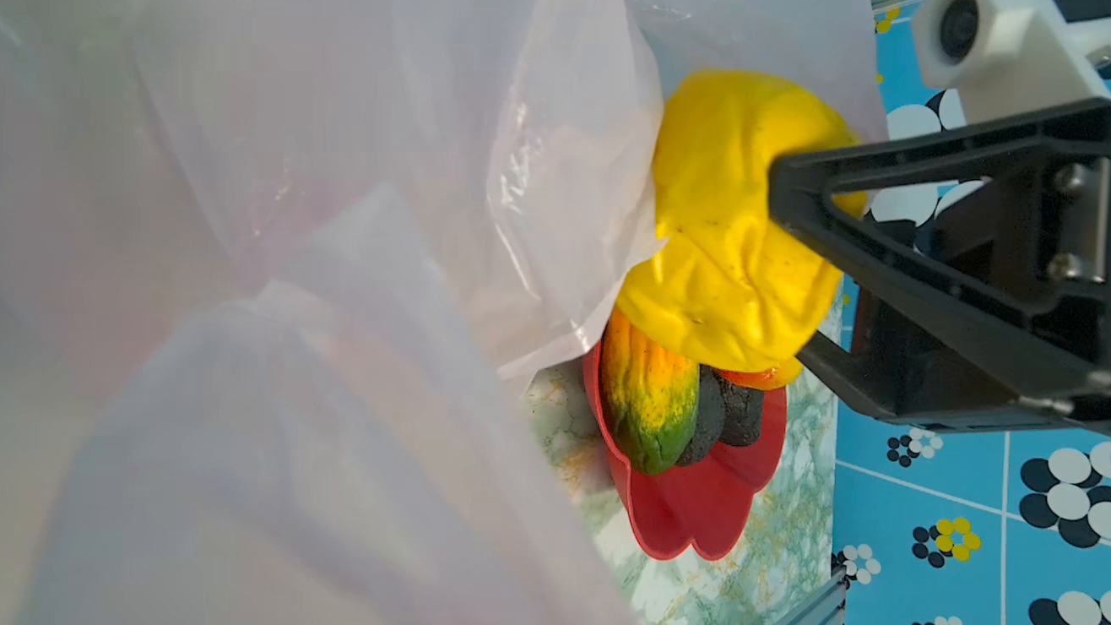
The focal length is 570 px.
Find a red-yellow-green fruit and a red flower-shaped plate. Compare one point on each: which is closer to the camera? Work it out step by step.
Red-yellow-green fruit: pixel (647, 377), depth ≈ 26.7 cm
Red flower-shaped plate: pixel (686, 507), depth ≈ 37.9 cm
Compare the depths: 26.7 < 37.9
Answer: red-yellow-green fruit
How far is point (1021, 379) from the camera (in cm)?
12.6
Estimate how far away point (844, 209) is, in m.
0.15
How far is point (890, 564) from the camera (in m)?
0.75
